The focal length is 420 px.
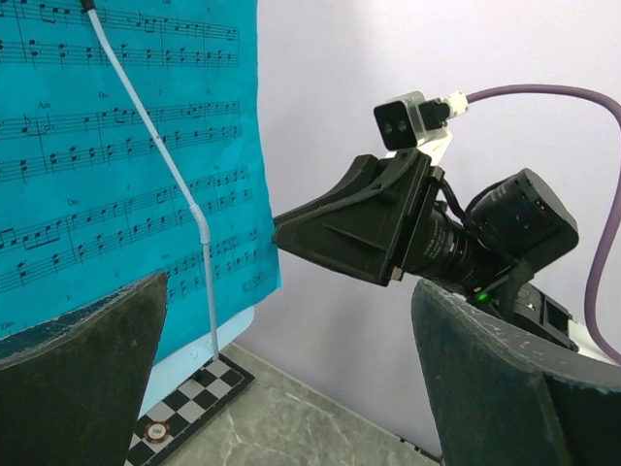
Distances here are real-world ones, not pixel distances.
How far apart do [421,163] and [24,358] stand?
0.863 ft

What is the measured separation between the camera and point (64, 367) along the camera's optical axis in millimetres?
85

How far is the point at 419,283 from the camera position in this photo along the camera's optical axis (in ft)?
0.47

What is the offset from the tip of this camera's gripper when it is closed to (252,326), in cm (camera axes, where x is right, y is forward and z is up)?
(-12.1, 78.7, -19.1)

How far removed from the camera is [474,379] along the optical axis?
9.4 centimetres

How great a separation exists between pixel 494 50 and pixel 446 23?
0.08 meters

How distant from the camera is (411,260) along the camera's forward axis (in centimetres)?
30.5

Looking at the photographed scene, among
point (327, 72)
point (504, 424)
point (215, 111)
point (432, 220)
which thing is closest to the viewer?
point (504, 424)

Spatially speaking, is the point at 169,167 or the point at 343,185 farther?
the point at 343,185

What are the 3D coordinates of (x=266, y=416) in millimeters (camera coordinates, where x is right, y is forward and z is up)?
(-83, 778, -342)

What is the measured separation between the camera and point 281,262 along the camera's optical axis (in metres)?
0.85

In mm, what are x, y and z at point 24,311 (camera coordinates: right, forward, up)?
(-123, 177, -34)

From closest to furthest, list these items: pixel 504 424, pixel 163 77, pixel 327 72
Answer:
pixel 504 424 → pixel 163 77 → pixel 327 72

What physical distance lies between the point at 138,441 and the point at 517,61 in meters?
0.80

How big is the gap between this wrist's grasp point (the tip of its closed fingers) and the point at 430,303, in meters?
0.05

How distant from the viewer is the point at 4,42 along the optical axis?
0.15m

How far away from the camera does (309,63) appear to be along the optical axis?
2.298 ft

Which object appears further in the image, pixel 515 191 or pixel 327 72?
pixel 327 72

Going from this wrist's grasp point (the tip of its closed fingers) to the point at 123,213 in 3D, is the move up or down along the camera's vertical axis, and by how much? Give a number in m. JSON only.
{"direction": "up", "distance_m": 0.028}

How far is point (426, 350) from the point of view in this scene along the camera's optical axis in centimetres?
13.0

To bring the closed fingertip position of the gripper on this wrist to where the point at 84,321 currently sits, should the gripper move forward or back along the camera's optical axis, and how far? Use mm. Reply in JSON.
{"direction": "back", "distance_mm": 53}

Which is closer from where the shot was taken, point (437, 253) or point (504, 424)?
point (504, 424)

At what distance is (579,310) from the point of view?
0.63 m

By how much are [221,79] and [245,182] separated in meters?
0.07

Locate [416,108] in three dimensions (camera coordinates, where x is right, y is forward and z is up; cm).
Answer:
(8.4, 33.3, 9.9)

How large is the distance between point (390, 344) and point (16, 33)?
740 mm

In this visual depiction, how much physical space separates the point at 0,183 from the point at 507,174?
2.060 ft
